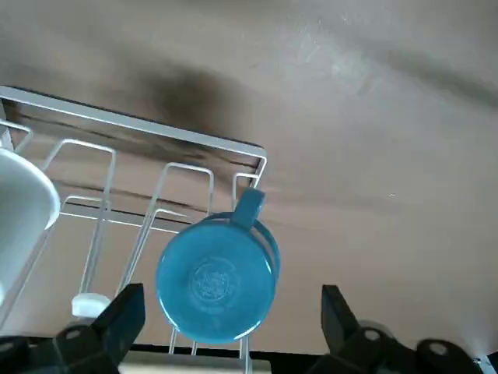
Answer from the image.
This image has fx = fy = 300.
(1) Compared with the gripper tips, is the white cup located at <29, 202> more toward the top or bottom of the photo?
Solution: Top
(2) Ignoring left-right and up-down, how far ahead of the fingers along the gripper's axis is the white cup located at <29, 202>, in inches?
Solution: Approximately 0.5 in
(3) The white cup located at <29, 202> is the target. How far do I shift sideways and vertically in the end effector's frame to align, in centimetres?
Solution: Left by 11.4 cm, then up by 4.3 cm
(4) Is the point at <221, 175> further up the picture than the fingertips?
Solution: Yes
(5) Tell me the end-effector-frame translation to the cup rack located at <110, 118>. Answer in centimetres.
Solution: Left by 11.2 cm, then up by 9.9 cm, then forward by 10.9 cm
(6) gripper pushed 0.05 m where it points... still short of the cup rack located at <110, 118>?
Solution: Yes
